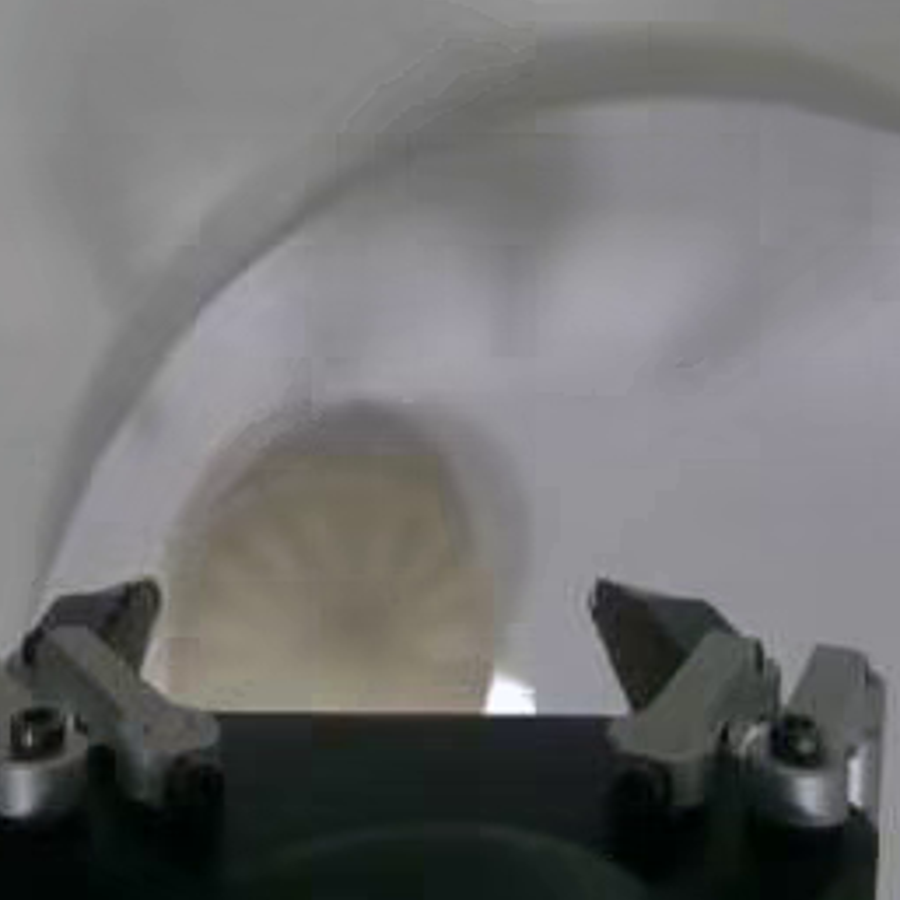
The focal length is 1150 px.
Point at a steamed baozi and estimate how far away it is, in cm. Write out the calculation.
Pixel: (337, 555)
Endpoints: (166, 556), (495, 556)
Size in pixels = 495 - 166 = 329 px
Actual size ≈ 8.4 cm
Distance from the camera = focal length × actual size / size in pixels = 1150 × 8.4 / 329 = 29.4 cm
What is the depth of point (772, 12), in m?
0.306
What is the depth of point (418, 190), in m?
0.281
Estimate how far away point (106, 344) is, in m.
0.303
